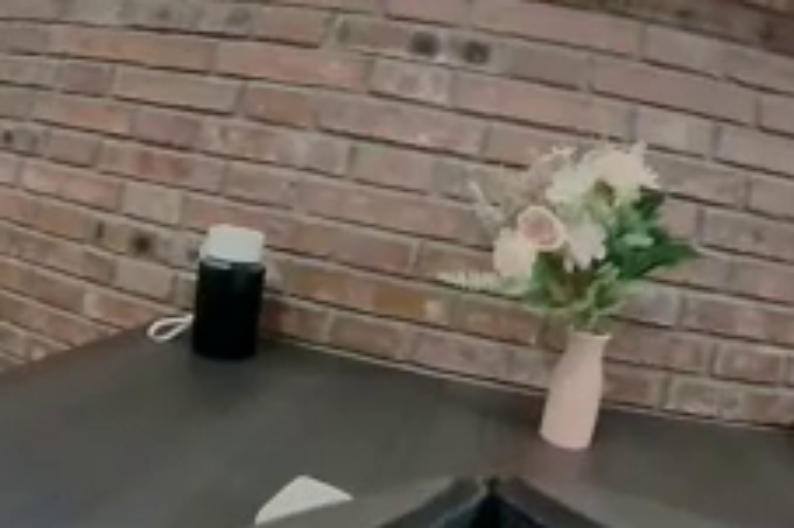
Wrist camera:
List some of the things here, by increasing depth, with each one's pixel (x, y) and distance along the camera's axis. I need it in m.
- flower bouquet: [582, 229], 0.471 m
- pink vase: [575, 389], 0.547 m
- black bottle: [229, 274], 0.578 m

